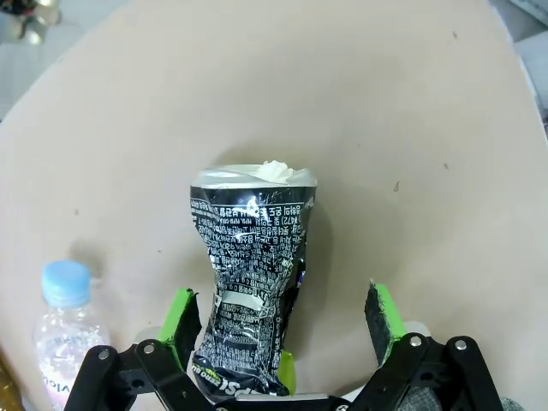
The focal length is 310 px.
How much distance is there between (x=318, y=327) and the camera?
18.5 centimetres

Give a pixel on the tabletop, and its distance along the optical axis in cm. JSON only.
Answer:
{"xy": [411, 128], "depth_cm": 16.1}

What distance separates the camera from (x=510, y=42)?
146 millimetres

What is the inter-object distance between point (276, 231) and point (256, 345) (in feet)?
0.19

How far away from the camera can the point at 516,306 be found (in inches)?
7.12

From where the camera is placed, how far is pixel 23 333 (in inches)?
7.80

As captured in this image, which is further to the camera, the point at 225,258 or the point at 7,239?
the point at 7,239

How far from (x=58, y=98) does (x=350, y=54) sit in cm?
18.4

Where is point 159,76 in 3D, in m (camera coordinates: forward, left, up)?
(0.158, 0.066, 0.077)

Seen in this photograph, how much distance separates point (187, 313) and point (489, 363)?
239 millimetres

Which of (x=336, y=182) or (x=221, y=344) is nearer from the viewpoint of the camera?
(x=221, y=344)

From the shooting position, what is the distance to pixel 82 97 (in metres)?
0.16

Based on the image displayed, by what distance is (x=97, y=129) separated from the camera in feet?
0.54

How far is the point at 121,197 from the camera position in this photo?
0.564 ft

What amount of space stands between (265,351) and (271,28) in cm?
16.8

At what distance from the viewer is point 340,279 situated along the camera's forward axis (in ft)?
0.59

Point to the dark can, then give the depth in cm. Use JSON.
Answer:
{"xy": [249, 258], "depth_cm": 12.8}

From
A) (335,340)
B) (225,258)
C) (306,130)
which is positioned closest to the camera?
(225,258)

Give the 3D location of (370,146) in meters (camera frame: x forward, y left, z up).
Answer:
(0.163, -0.053, 0.035)
